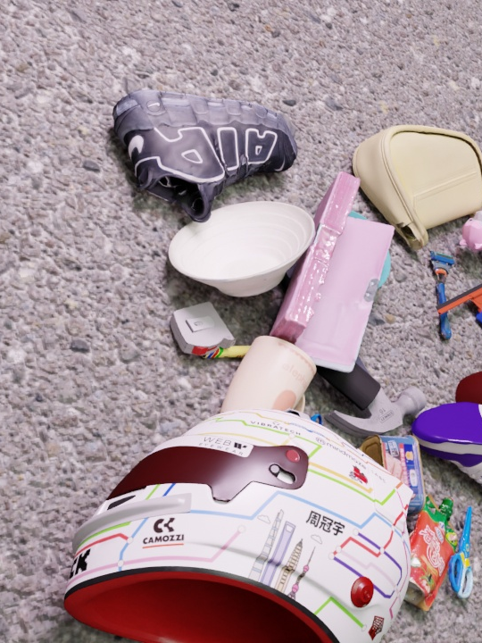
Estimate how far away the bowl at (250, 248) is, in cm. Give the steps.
Opposite edges: (167, 257), (314, 235)
True size across the line of sight ≈ 17.8 cm
Size in the image = √((314 - 167)² + (257 - 235)²) = 149 px
Focal length ≈ 820 px
Depth = focal length · true size / size in the image = 820 · 17.8 / 149 = 98.0 cm
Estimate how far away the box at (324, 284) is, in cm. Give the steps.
Opposite edges: (360, 180), (297, 346)
True size across the line of sight ≈ 21.8 cm
Size in the image = √((360 - 297)² + (346 - 180)²) = 178 px
Depth = focal length · true size / size in the image = 820 · 21.8 / 178 = 100.4 cm
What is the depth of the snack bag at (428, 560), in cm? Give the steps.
Opposite edges: (450, 498), (409, 603)
True size across the line of sight ≈ 14.0 cm
Size in the image = √((450 - 409)² + (603 - 498)²) = 113 px
Depth = focal length · true size / size in the image = 820 · 14.0 / 113 = 101.6 cm
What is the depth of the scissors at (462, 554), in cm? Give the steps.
Opposite edges: (467, 508), (466, 598)
True size across the line of sight ≈ 11.7 cm
Size in the image = √((467 - 466)² + (598 - 508)²) = 90 px
Depth = focal length · true size / size in the image = 820 · 11.7 / 90 = 106.6 cm
